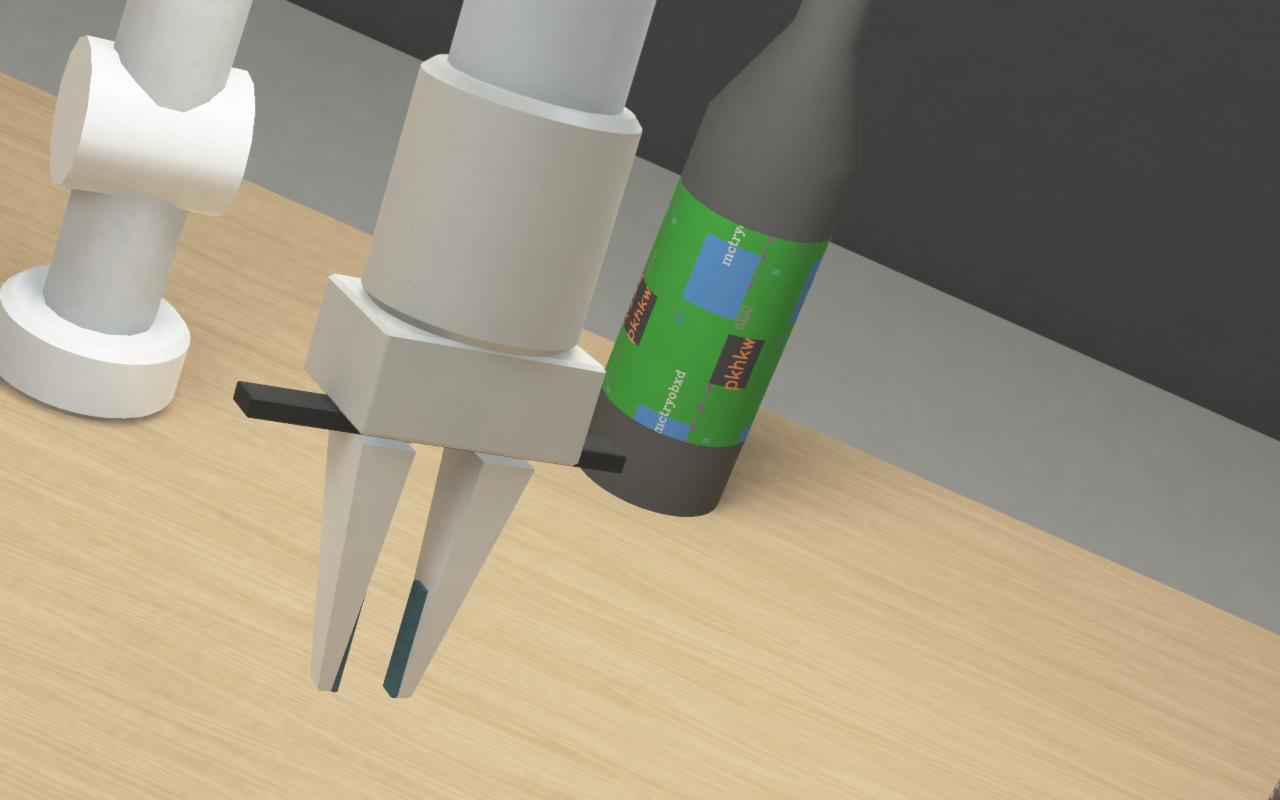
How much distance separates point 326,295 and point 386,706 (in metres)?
0.297

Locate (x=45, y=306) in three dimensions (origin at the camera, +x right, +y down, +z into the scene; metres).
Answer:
(-0.256, -0.040, 1.060)

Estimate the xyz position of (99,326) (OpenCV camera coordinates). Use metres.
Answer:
(-0.232, -0.032, 1.055)

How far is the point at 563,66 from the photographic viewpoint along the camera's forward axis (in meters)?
0.643

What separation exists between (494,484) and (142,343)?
1.354 ft

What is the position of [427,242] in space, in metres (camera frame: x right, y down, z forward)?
(-0.056, -0.042, 0.651)

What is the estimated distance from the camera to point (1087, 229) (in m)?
3.674

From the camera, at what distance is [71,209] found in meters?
1.045

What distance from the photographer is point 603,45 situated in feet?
2.117

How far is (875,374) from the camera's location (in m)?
3.361

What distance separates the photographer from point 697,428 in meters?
1.155

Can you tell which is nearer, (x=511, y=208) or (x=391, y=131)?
(x=511, y=208)

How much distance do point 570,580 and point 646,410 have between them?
0.108 metres

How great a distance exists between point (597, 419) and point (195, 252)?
9.18 inches

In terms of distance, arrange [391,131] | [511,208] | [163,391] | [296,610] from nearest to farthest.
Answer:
1. [511,208]
2. [296,610]
3. [163,391]
4. [391,131]

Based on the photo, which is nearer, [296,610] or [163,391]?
[296,610]

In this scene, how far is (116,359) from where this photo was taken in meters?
1.047

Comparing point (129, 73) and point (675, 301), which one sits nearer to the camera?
point (129, 73)

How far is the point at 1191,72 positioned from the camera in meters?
3.560

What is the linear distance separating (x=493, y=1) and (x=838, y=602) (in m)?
0.567

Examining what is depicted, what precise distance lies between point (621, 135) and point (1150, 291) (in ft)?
10.250

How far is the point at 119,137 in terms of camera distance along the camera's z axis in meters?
1.007

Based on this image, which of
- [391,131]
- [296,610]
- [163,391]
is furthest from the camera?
[391,131]
